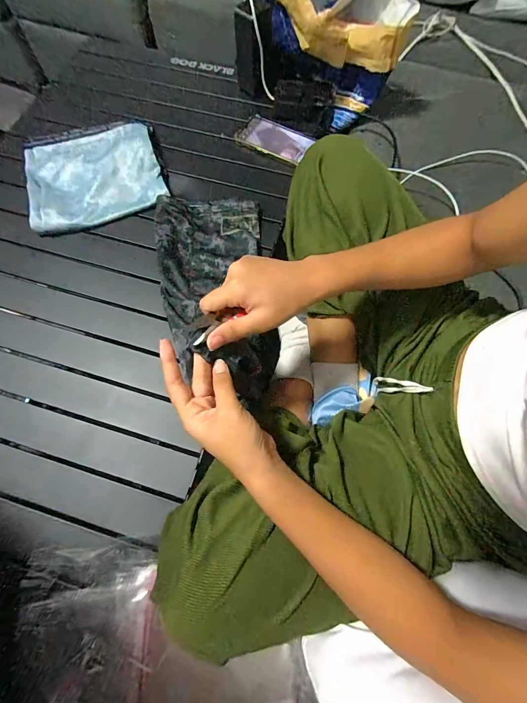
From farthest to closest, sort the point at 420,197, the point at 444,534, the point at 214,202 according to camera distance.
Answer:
1. the point at 420,197
2. the point at 214,202
3. the point at 444,534

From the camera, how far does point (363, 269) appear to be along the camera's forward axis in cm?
31.2

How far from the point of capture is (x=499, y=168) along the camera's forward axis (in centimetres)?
64.8

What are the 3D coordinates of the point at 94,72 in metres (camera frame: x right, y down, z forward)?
(-0.649, -1.070, 1.194)

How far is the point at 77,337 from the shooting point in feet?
1.559

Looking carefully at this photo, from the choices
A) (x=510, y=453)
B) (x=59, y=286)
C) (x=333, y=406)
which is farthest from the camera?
(x=59, y=286)

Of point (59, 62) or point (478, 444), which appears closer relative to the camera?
point (478, 444)

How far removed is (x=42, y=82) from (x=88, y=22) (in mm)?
411

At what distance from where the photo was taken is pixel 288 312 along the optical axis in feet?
0.987

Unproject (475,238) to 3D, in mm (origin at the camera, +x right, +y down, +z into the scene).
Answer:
(216, -116, 320)

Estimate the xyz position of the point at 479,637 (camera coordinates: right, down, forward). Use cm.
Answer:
(15.7, 20.8, 22.8)

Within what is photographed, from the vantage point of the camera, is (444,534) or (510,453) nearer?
(510,453)

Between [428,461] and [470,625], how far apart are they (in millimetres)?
151

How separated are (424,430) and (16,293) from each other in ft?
2.055

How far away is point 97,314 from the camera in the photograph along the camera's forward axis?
491 millimetres

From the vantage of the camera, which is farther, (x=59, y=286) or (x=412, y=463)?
(x=59, y=286)

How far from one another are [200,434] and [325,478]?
0.148 m

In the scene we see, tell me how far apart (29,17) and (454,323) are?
1.658 metres

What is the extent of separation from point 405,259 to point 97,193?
0.531 m

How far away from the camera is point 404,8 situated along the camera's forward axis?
573 mm

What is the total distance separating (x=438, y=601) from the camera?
0.827 ft

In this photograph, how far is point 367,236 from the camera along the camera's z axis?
0.413 m

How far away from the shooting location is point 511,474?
0.292m
